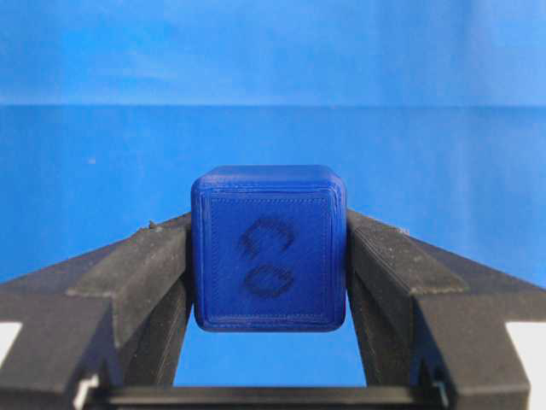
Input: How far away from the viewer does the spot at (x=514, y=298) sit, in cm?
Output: I'd say 9.0 cm.
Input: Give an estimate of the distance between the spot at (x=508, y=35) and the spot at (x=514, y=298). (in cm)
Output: Approximately 33.8 cm.
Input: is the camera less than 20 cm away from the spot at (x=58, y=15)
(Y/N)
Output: N
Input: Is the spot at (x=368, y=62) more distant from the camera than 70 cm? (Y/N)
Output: N
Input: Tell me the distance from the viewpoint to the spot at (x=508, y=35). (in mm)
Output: About 374 mm from the camera.
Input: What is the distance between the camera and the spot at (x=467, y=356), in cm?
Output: Close to 8.2 cm.
